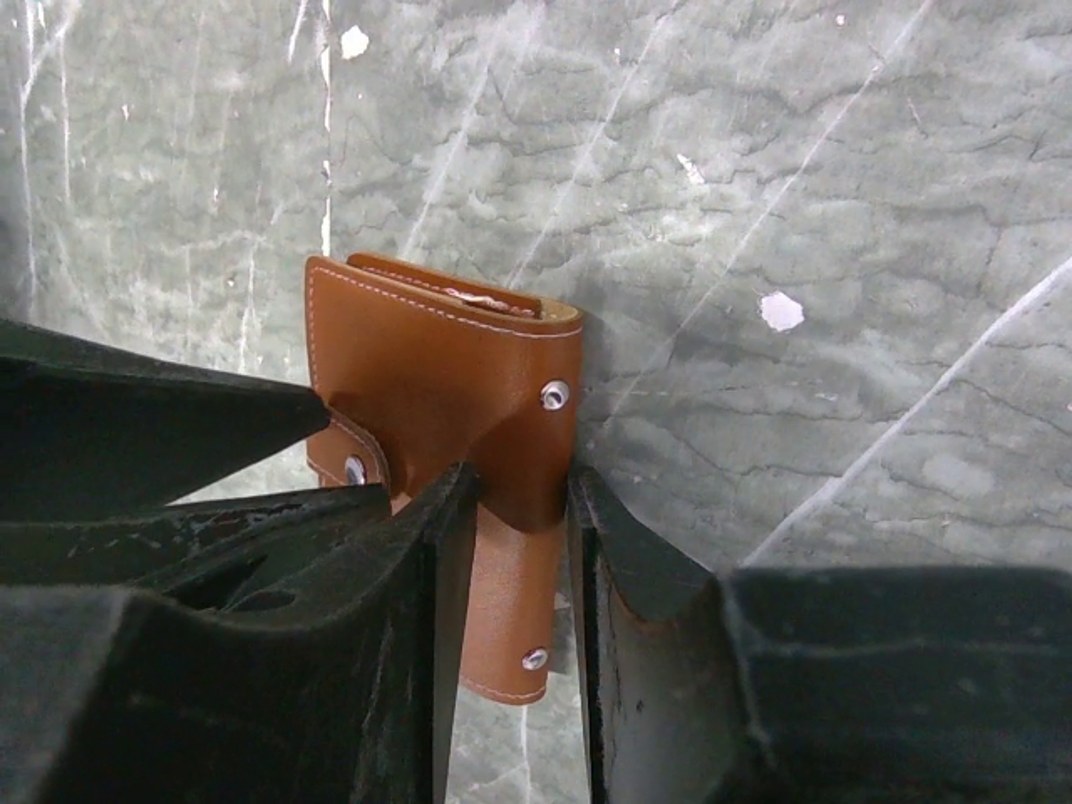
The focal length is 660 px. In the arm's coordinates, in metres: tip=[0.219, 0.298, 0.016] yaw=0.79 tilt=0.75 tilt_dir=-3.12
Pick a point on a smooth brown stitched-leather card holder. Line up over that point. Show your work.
Smooth brown stitched-leather card holder: pixel (441, 369)
Spot straight below the gripper: (535, 471)
Offset right in the image: about -0.020 m
Offset up in the image: about 0.023 m
Image right, in the arm's axes = (cos(yaw), sin(yaw)) = (cos(0.79), sin(0.79)) = (0.704, 0.710)
Image up, in the arm's axes = (-sin(yaw), cos(yaw)) = (-0.710, 0.704)
Move = offset right * image right + offset up * image up = -0.020 * (0.704, 0.710) + 0.023 * (-0.710, 0.704) = (-0.030, 0.002) m
New position = tip + move = (0.219, 0.298) + (-0.030, 0.002) = (0.189, 0.300) m
Length of the move = sqrt((-0.030)^2 + 0.002^2) = 0.030 m
Lined up already (within 0.02 m)? 0.030 >= 0.02, so no
